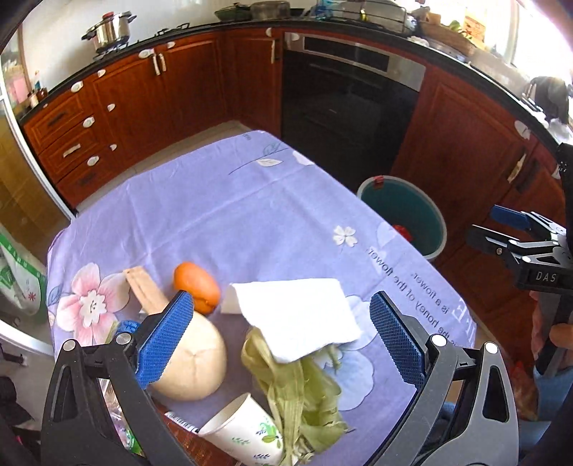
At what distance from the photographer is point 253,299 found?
218mm

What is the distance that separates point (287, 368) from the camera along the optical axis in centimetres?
16.9

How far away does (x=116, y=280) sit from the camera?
0.863 feet

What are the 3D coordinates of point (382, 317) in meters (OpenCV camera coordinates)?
(0.050, 0.041, 0.094)

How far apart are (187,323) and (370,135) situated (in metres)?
0.783

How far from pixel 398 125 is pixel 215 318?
2.303 feet

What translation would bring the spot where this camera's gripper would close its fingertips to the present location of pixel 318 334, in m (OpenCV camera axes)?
(0.036, 0.060, 0.058)

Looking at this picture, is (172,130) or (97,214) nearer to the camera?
(97,214)

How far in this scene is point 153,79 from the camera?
811mm

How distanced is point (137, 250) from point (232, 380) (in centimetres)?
23.8

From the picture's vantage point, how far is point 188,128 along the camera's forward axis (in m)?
1.193

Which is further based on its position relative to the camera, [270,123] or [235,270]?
[270,123]

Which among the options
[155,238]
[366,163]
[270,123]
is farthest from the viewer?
[270,123]

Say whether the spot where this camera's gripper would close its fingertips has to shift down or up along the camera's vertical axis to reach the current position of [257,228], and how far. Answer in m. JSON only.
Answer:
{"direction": "up", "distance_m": 0.041}

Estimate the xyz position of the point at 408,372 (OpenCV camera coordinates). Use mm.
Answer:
(51, 55, 63)

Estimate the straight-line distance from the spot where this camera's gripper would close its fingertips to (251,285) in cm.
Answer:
10.7

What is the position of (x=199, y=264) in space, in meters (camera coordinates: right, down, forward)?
(-0.111, 0.042, 0.288)

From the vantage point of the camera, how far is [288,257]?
0.297m

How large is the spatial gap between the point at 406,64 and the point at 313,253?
596mm

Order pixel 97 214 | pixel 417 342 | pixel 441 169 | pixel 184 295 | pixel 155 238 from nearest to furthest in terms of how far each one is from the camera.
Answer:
1. pixel 417 342
2. pixel 184 295
3. pixel 155 238
4. pixel 97 214
5. pixel 441 169

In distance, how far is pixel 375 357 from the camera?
21.6cm

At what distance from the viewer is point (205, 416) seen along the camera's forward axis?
172mm

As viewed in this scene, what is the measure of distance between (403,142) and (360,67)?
11.15 inches

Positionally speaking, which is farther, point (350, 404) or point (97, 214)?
point (97, 214)

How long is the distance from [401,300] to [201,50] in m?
1.399

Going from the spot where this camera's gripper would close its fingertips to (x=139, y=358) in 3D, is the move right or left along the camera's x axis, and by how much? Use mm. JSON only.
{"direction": "left", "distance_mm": 51}

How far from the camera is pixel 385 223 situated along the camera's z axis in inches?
13.14
